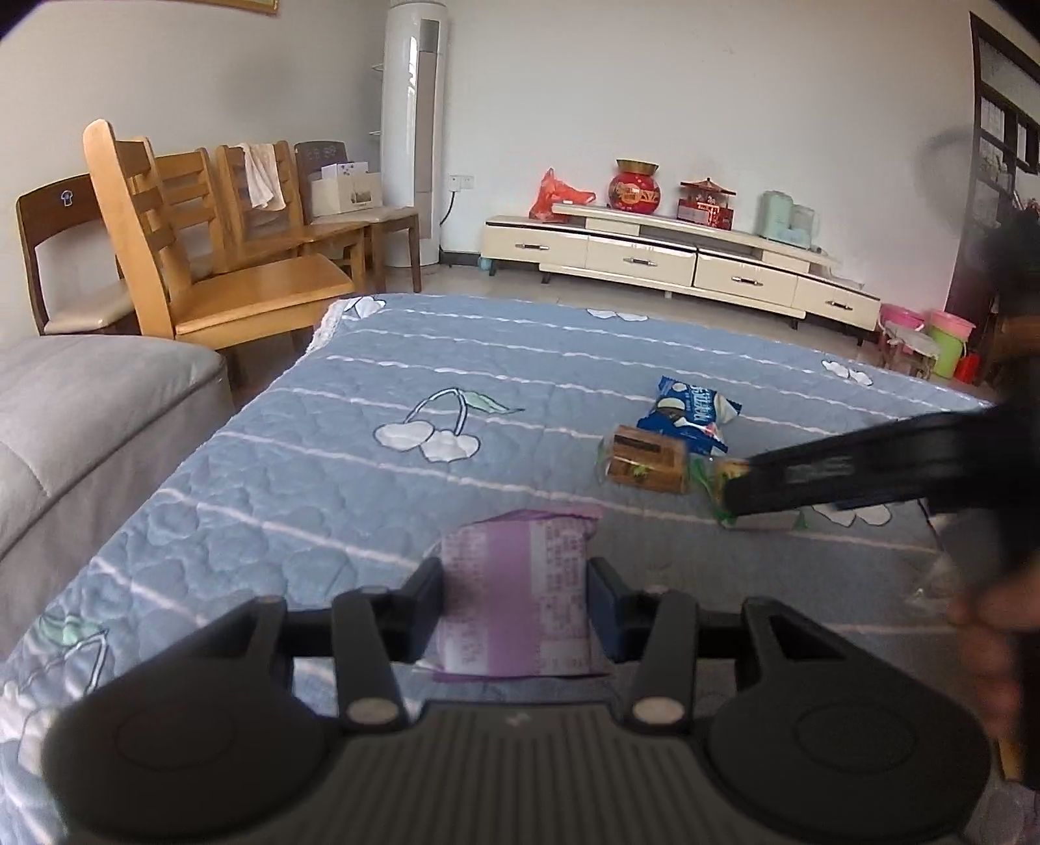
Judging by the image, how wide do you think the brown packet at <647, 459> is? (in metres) 0.051 metres
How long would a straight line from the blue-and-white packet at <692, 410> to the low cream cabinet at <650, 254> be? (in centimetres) 243.9 centimetres
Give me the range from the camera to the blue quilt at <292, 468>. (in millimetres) 287 millimetres
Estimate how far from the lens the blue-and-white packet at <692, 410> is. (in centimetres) 31.3 centimetres
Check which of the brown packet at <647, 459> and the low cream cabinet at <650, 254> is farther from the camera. the low cream cabinet
